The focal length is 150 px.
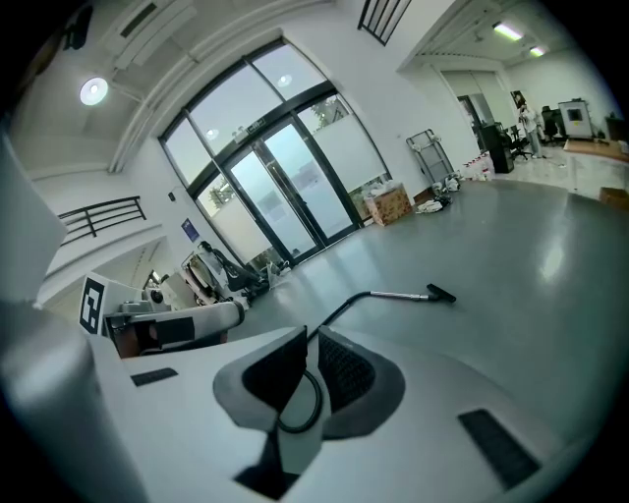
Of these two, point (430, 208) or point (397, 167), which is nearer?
point (430, 208)

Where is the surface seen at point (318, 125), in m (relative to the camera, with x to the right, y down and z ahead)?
(0.065, -2.311, 2.092)

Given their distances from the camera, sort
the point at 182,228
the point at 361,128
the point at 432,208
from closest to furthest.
1. the point at 432,208
2. the point at 361,128
3. the point at 182,228

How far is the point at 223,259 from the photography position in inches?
98.04

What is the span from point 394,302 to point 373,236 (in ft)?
4.473

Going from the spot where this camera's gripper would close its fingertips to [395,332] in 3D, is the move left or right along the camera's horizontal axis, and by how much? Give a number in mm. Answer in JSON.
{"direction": "right", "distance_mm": 533}

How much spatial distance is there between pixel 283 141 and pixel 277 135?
17.1 cm

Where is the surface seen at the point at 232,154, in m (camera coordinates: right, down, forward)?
(-1.499, -1.856, 2.168)

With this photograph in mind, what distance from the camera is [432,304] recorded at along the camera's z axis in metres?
0.824

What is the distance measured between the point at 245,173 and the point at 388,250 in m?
2.690

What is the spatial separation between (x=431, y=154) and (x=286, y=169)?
2556 millimetres

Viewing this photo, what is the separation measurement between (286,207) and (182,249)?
2.391 metres

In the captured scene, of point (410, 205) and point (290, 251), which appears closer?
point (410, 205)

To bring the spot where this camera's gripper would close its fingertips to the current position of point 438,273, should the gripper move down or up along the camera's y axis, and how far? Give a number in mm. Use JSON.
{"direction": "down", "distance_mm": 80}

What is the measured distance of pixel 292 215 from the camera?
266.6 cm

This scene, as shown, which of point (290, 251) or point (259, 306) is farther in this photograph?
point (290, 251)

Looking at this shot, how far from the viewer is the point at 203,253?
7.502ft

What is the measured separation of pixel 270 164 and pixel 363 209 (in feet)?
6.162

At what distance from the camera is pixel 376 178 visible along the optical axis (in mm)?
2430

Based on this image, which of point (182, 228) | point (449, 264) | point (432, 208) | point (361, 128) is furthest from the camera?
point (182, 228)

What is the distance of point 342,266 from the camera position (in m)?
1.968

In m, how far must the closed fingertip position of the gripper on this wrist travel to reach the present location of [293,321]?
1.586

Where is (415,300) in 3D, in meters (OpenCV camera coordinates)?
(0.726, 0.314, 0.935)

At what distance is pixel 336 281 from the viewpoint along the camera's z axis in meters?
1.746

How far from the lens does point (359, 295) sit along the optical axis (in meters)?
1.307

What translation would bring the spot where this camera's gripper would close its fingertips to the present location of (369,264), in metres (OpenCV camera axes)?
(0.632, 0.038, 1.552)

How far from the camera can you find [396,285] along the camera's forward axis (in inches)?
45.89
